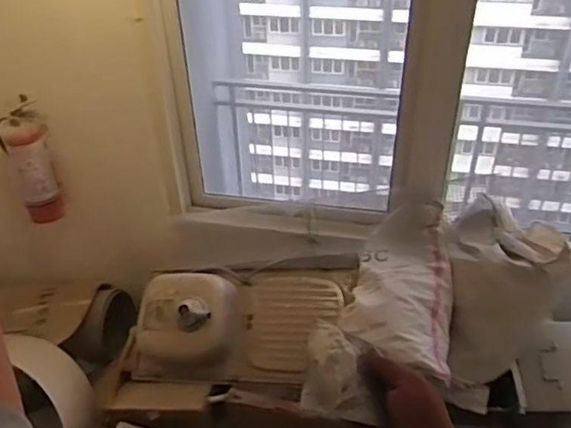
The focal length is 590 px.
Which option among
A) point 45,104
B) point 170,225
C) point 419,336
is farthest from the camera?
point 170,225

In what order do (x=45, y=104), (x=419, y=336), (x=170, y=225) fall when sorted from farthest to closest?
1. (x=170, y=225)
2. (x=45, y=104)
3. (x=419, y=336)

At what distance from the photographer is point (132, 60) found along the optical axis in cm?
194.0

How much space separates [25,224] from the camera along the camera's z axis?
235.8 cm

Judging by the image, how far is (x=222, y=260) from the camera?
88.61 inches

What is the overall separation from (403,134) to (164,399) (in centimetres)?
120.5

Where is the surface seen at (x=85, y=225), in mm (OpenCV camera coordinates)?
(-817, 48, 2381)

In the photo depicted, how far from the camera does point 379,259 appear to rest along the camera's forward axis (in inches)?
76.82

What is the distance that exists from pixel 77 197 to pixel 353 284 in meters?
1.151

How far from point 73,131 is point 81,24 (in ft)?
1.357

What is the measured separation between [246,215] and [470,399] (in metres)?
1.019

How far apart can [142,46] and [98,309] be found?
106.8 centimetres

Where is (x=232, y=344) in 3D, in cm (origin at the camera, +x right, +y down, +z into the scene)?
(-17.6, 43.3, 194.5)

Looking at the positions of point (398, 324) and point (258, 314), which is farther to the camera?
point (258, 314)

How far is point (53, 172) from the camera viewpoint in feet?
7.065

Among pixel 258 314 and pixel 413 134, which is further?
pixel 258 314

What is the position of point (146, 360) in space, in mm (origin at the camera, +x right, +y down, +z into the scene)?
(-491, 515, 2058)

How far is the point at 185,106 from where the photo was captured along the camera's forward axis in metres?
2.036

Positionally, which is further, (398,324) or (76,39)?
(76,39)

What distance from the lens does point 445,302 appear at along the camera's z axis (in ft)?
5.815

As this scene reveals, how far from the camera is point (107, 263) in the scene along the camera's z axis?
8.147ft

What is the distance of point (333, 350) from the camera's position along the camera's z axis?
580 millimetres

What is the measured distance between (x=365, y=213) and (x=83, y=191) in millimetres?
1095
